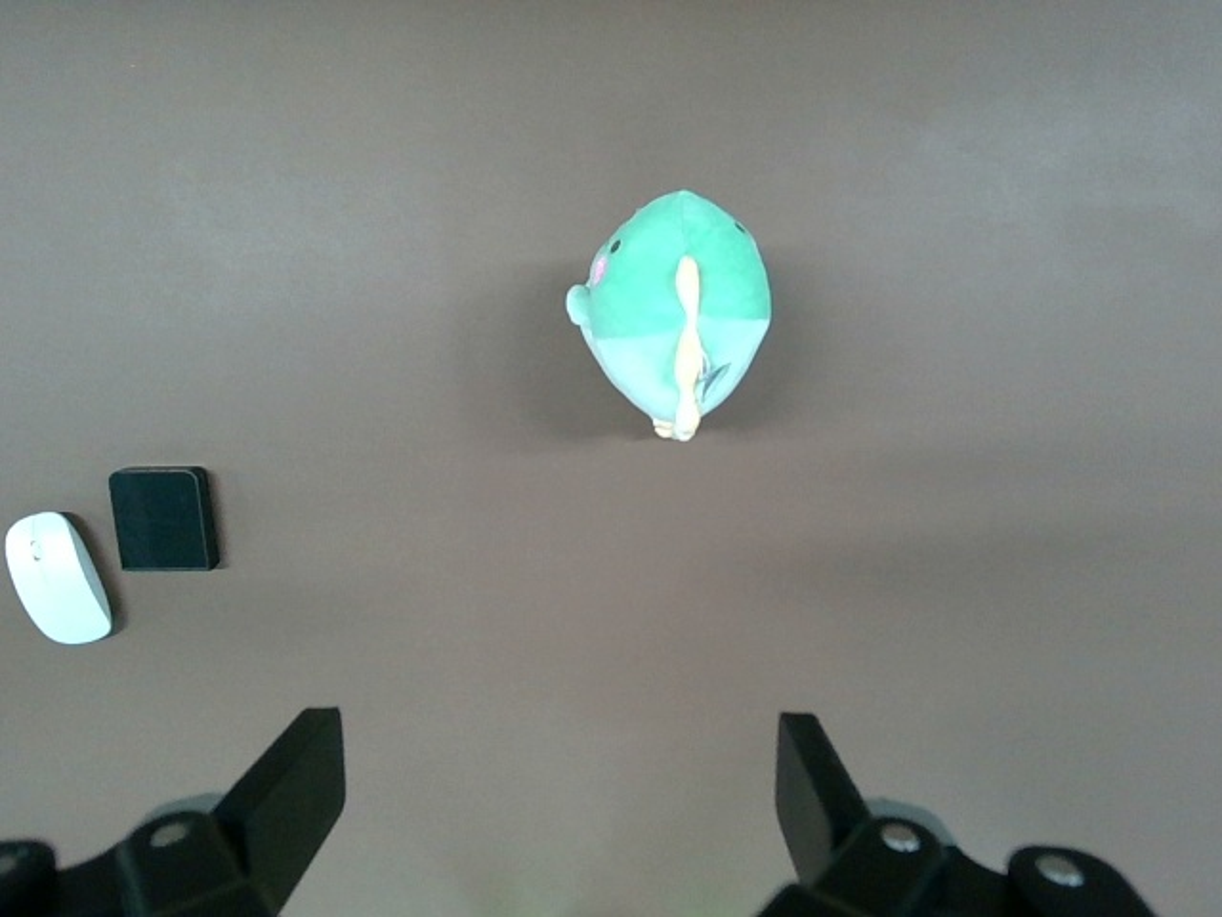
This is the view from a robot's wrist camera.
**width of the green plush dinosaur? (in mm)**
Probably around 106 mm.

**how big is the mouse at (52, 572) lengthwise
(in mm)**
About 111 mm.

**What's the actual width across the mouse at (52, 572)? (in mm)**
I'd say 60 mm.

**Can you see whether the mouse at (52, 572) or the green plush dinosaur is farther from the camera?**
I'd go with the mouse.

